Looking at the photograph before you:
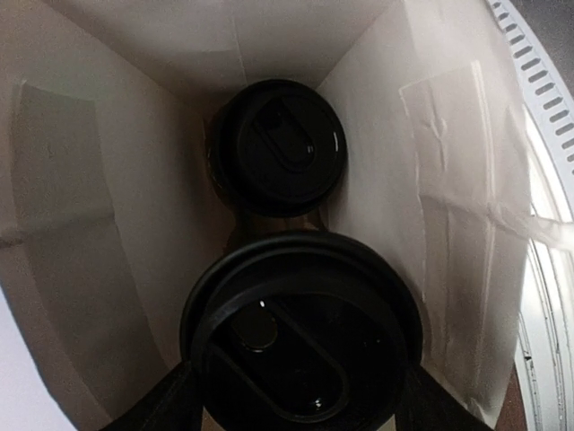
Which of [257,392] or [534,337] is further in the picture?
[534,337]

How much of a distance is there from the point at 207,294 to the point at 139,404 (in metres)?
0.043

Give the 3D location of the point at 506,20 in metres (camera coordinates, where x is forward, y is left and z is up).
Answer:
(0.159, -0.166, 0.161)

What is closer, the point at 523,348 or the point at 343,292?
the point at 343,292

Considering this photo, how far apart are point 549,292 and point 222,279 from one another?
0.873 ft

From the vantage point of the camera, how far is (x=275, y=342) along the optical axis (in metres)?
0.088

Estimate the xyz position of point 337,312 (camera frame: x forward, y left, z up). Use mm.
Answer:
(87, -13, -26)

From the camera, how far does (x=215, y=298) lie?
0.089 meters

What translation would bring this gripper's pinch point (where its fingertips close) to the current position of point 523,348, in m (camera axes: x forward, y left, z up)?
(0.124, -0.219, -0.066)

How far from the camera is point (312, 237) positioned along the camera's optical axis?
3.73 inches

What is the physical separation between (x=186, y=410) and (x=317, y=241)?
0.071m

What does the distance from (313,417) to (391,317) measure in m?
0.044

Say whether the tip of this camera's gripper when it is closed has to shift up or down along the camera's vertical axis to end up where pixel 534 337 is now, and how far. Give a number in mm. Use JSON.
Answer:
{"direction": "down", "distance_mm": 52}

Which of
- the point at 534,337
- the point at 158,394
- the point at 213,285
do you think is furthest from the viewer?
the point at 534,337

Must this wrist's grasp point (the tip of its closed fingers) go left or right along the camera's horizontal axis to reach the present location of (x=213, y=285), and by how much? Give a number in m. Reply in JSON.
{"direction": "left", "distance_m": 0.028}

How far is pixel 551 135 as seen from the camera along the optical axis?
0.167 m

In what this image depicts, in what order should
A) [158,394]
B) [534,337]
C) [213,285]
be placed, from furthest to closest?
[534,337]
[213,285]
[158,394]

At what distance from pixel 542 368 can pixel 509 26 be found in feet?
1.015

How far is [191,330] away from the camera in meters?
0.095

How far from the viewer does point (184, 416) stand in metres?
0.079

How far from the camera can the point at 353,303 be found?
3.23 inches

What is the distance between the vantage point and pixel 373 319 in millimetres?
83

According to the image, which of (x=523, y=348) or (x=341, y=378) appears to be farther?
(x=523, y=348)

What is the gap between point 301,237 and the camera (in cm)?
9.5

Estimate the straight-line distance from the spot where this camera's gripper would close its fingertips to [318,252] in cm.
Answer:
4.5

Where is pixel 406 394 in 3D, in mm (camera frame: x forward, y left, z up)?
(85, -37, -56)

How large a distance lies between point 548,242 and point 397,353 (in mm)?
207
